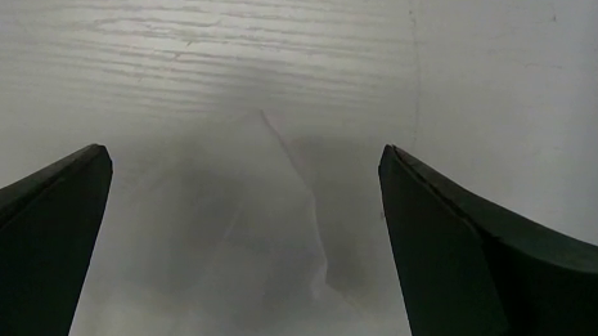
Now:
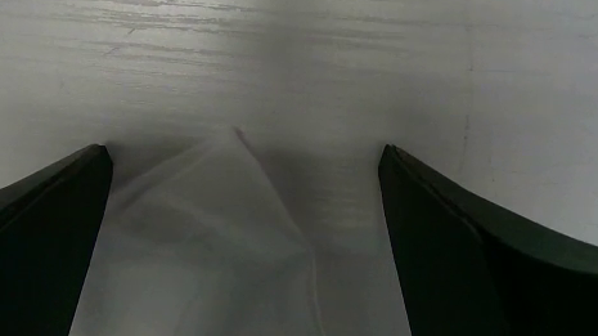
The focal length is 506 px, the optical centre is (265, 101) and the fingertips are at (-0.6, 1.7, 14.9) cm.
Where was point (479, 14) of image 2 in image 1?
[423, 35]
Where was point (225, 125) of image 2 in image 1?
[251, 108]
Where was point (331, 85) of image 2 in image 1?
[324, 82]
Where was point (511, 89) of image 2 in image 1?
[446, 85]
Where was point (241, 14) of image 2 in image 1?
[264, 33]
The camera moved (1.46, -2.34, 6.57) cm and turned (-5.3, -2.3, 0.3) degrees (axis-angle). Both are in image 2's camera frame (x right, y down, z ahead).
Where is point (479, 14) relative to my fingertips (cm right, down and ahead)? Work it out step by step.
In image 1: (423, 35)
Lens distortion: small
Without the rotation = (423, 35) rotated by (5.3, 2.3, -0.3) degrees = (448, -15)
Disparity in x = 448 - 479 = -31 px
Pixels from centre = 448 - 265 = 183 px
Depth = (focal length * move right - pixels from centre * move ahead) / disparity = (506 * 1.46 - 183 * 6.57) / (-31) = (738.76 - 1202.31) / (-31) = -463.55 / (-31) = 15.0 cm
Right of the camera = (x - centre x) * depth / focal length = (479 - 265) * 15.0 / 506 = 6.3 cm
Down from the camera = (y - centre y) * depth / focal length = (14 - 101) * 15.0 / 506 = -2.6 cm
From the fingertips = (right, down, depth) - fingertips = (6.3, -2.6, 15.0) - (-0.6, 1.7, 14.9) = (6.9, -4.3, 0.1) cm
If I closed now, would that point be between the fingertips? no
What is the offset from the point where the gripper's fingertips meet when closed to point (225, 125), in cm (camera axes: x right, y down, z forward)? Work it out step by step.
In image 1: (251, 108)
Lens distortion: small
Without the rotation = (251, 108) rotated by (5.3, 2.3, -0.3) degrees = (271, 61)
Disparity in y = 61 - 125 = -64 px
Pixels from centre = 61 - 101 = -40 px
Depth = (focal length * move down - pixels from centre * move ahead) / disparity = (506 * (-2.34) - (-40) * 6.57) / (-64) = (-1184.04 - (-262.8)) / (-64) = -921.24 / (-64) = 14.4 cm
Right of the camera = (x - centre x) * depth / focal length = (225 - 265) * 14.4 / 506 = -1.1 cm
Down from the camera = (y - centre y) * depth / focal length = (125 - 101) * 14.4 / 506 = 0.7 cm
From the fingertips = (right, down, depth) - fingertips = (-1.1, 0.7, 14.4) - (-0.6, 1.7, 14.9) = (-0.5, -1.0, -0.5) cm
If I closed now, would that point be between the fingertips? maybe
